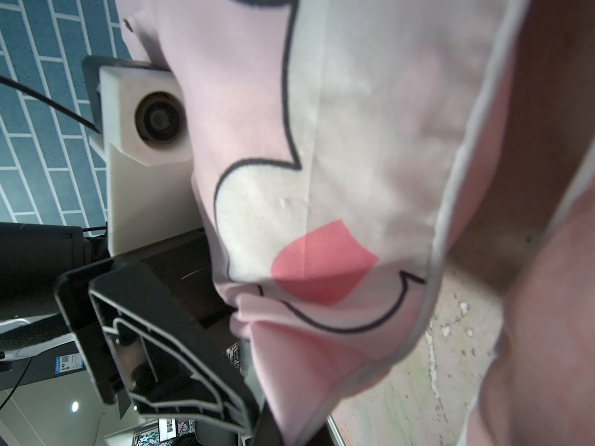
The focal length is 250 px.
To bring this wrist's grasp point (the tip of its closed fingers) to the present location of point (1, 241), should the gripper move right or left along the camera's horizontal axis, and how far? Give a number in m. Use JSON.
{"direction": "left", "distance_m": 0.160}

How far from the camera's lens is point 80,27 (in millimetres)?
430

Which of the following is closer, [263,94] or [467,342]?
[263,94]

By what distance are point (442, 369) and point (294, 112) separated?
13.4 cm

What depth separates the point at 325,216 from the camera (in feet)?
0.20

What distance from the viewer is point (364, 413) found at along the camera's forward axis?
184mm

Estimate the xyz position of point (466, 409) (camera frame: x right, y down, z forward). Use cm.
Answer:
(7.5, 7.8, 11.5)

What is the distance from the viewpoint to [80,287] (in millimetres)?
103

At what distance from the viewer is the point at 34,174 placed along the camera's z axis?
483 millimetres

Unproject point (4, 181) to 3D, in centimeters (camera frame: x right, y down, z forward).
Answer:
(-58.8, -7.8, 46.7)

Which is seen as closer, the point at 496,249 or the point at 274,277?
the point at 274,277

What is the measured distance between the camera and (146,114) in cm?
8.9

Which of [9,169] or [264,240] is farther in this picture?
[9,169]

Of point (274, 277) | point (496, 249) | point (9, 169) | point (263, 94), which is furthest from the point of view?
point (9, 169)

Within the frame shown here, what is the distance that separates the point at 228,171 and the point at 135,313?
0.07 m

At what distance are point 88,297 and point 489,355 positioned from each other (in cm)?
17.0

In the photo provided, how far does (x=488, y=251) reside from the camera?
0.335 ft

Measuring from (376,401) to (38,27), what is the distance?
69.8cm

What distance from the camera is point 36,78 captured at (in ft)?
1.42

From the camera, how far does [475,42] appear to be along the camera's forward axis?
0.142ft

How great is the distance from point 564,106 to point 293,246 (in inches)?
3.45

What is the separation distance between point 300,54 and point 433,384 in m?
0.15

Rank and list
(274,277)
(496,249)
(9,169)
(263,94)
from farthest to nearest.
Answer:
(9,169) > (496,249) > (274,277) > (263,94)

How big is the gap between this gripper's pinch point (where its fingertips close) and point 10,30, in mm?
668

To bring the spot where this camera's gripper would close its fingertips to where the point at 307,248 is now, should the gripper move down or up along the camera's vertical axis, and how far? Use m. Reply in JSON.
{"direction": "up", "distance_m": 0.046}

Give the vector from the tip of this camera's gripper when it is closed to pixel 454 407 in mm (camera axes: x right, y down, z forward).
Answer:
(78, 29, 26)

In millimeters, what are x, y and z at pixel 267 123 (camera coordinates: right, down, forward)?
(-7, -20, 55)
